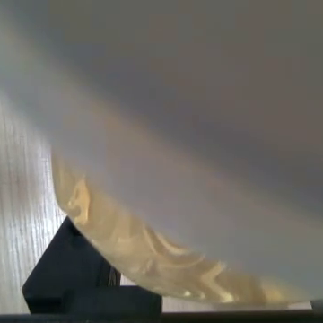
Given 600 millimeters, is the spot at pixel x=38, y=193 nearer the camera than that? Yes.
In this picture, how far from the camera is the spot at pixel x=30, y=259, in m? Approx. 0.258 meters.
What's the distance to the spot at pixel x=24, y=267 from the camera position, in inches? Approx. 10.0 inches.
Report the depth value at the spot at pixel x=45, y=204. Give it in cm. Approx. 26.8 centimeters.
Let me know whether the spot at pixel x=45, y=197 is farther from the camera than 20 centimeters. Yes.
